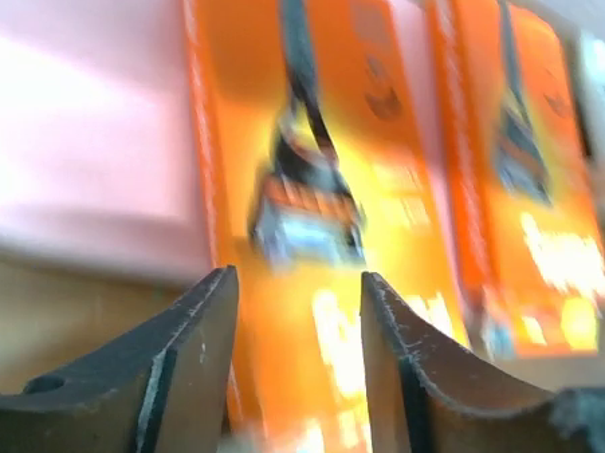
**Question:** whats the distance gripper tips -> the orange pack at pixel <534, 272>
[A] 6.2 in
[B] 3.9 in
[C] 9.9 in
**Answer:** [A]

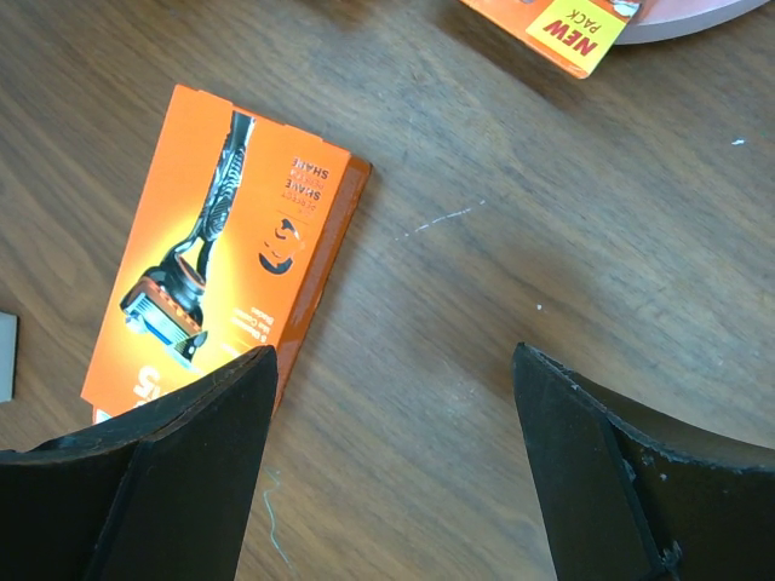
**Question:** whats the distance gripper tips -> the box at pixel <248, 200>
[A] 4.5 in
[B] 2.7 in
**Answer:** [A]

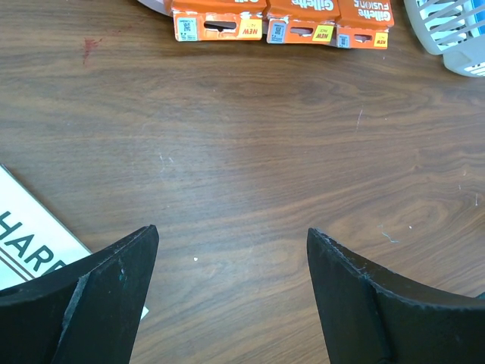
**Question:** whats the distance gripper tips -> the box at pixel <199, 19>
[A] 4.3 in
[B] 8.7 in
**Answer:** [B]

